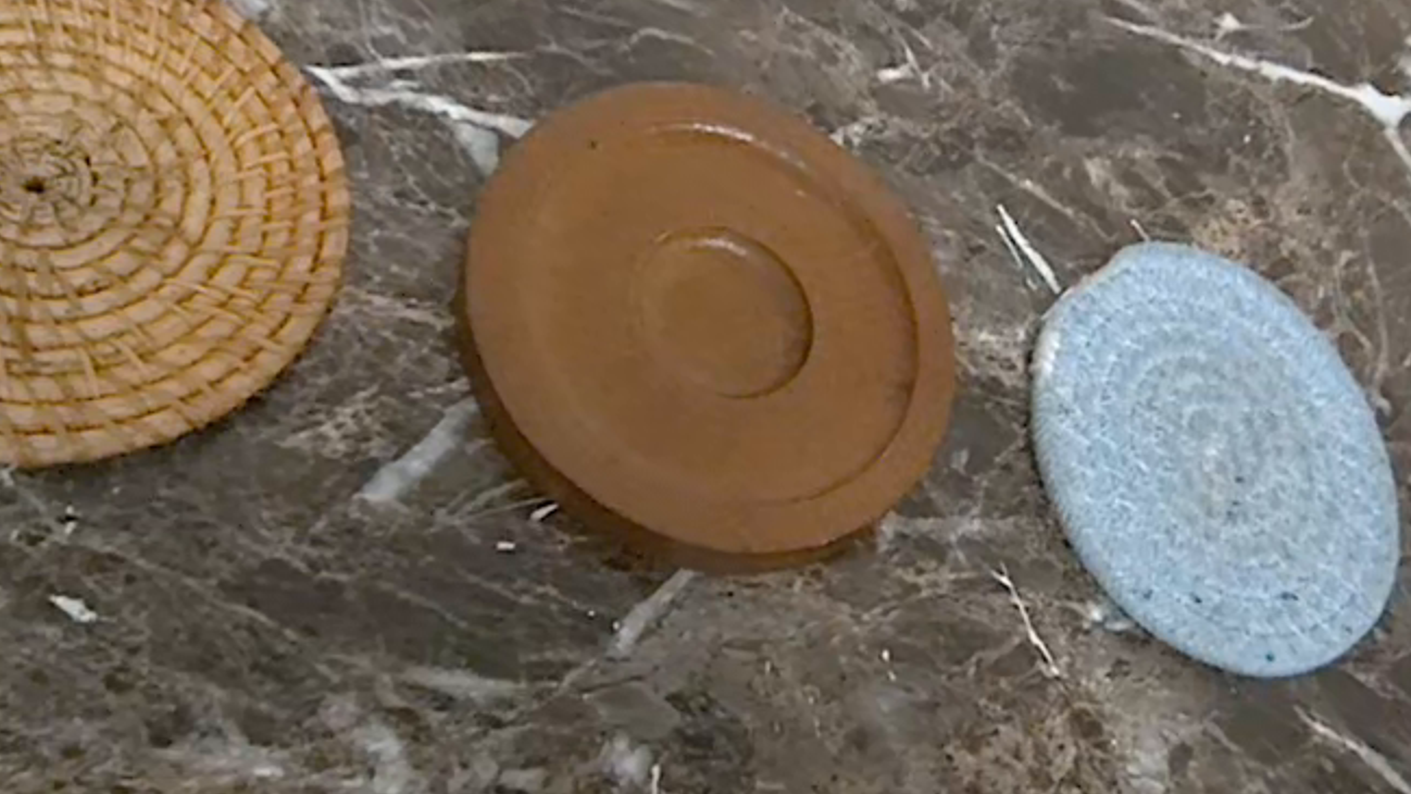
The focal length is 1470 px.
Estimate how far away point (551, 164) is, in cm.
31.4
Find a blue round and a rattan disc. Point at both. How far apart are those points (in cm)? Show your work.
Blue round: at (1216, 466), depth ≈ 35.6 cm
Rattan disc: at (11, 168), depth ≈ 27.0 cm
Gap across the image ≈ 24.8 cm
Depth gap = 35.6 - 27.0 = 8.6 cm
Straight-line distance = √(gap across the image² + depth gap²) = √(24.8² + 8.6²) = 26.2 cm
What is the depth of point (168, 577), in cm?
25.4
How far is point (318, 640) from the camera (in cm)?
25.9
